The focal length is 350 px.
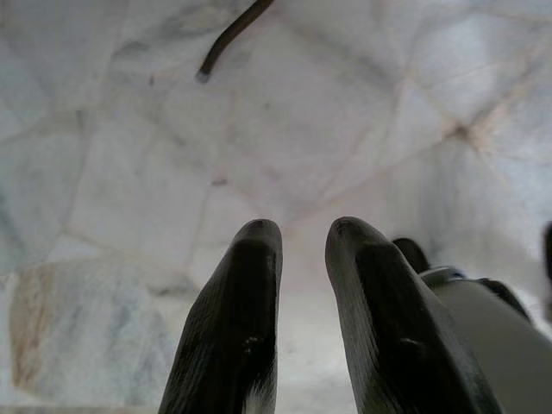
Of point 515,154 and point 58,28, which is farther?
point 58,28

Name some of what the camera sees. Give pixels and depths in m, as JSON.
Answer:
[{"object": "tiled floor", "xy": [130, 155], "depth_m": 0.831}]

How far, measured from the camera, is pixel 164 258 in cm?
77.3

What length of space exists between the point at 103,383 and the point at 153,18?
86.6cm

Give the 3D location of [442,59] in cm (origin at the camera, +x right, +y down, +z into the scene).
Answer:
(30.8, -27.7, 65.7)

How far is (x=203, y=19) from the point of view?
824 mm

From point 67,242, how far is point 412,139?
0.817m

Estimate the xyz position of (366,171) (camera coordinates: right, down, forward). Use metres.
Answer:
(0.167, -0.068, 0.673)

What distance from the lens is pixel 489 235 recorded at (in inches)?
24.58

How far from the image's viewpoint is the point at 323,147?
0.694 metres

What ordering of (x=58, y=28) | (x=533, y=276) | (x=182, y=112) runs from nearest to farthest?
(x=533, y=276)
(x=182, y=112)
(x=58, y=28)

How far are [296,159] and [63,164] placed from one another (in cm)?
59.4

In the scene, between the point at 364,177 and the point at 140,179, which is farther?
the point at 140,179

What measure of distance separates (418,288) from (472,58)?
728 millimetres

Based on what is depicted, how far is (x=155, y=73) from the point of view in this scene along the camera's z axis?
0.835 m

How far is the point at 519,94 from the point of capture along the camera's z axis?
2.050 feet

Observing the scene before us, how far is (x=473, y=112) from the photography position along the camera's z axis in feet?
2.096

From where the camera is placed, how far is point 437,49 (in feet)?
2.165
